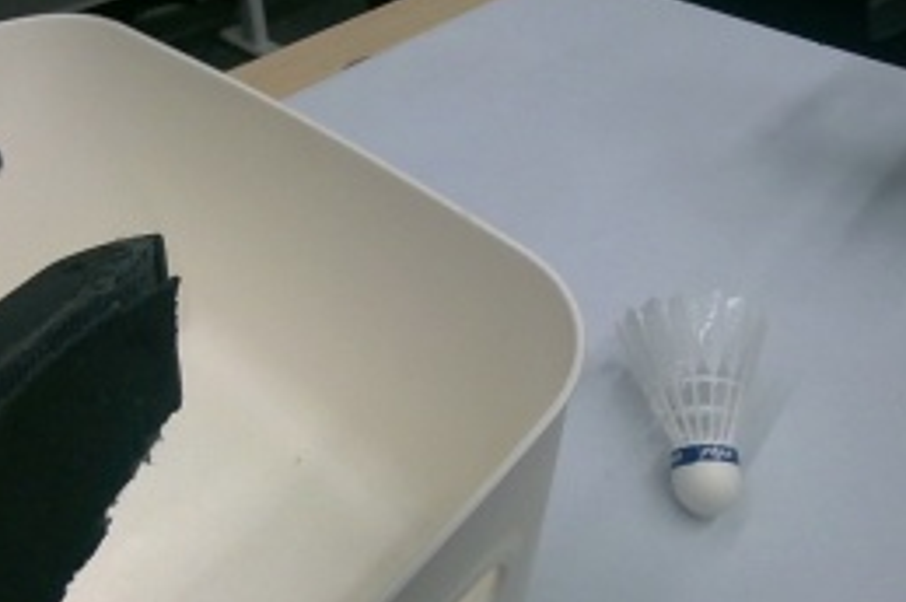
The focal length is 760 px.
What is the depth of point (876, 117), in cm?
53.0
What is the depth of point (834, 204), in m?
0.46
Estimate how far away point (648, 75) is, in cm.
57.9
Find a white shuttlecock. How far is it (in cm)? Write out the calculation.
Position in the image: (694, 334)
Edges: (692, 295), (692, 509)
Size in the image = 509 − 295 = 214 px
Real size ≈ 8.1 cm
Depth = focal length × real size / size in the image = 760 × 8.1 / 214 = 28.8 cm
